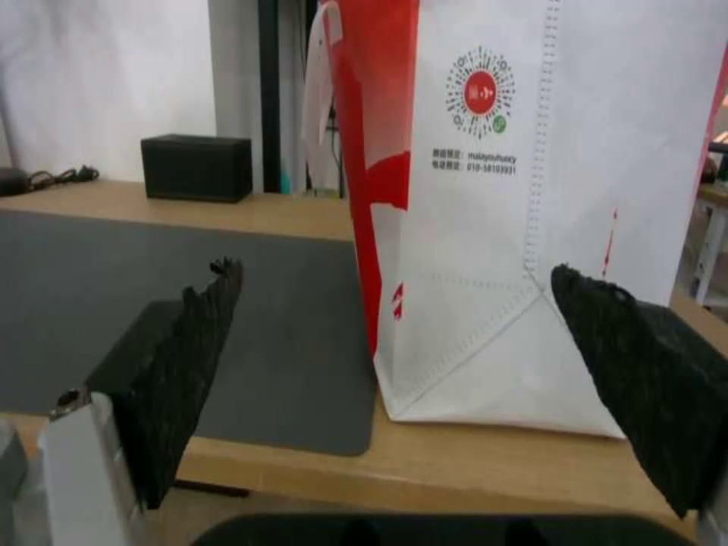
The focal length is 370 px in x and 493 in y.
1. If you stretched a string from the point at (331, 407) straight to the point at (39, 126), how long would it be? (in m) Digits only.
1.061
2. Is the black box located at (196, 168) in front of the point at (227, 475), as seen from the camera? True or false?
false
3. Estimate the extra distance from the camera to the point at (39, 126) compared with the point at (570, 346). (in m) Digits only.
0.652
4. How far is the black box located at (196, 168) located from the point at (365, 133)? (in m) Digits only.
0.619
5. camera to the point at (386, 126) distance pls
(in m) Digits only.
0.267
